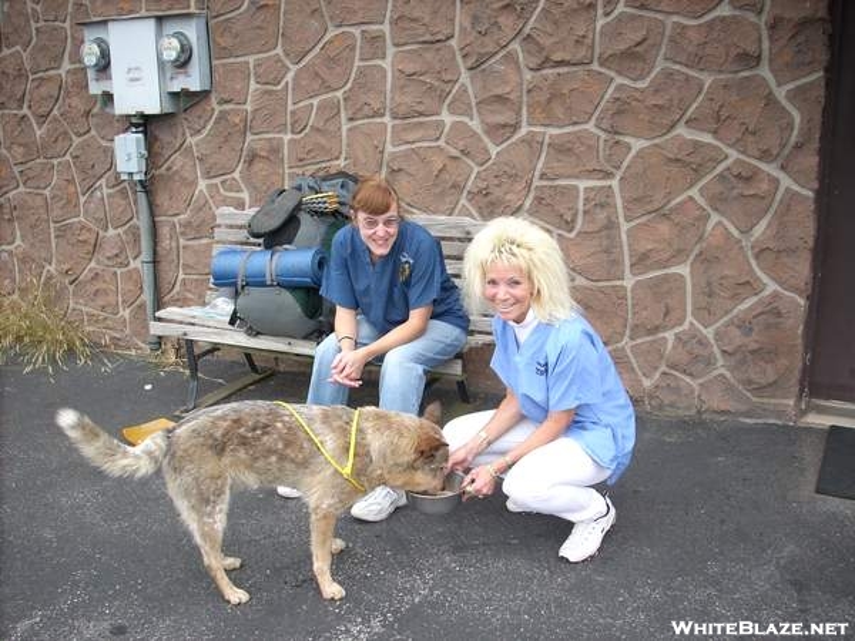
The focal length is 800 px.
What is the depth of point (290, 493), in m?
4.141
